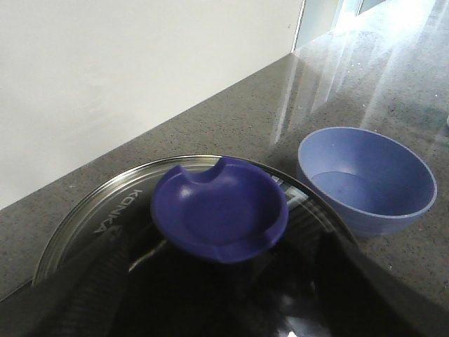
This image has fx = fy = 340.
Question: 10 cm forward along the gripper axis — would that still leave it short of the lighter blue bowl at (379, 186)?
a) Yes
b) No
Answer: a)

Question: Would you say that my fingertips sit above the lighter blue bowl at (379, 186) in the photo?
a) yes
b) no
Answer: b)

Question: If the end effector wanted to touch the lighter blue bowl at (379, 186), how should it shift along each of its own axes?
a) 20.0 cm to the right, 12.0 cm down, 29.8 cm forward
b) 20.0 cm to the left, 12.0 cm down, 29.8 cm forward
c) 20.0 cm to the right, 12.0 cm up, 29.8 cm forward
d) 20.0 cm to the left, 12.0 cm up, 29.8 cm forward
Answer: a)

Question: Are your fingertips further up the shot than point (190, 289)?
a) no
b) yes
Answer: b)

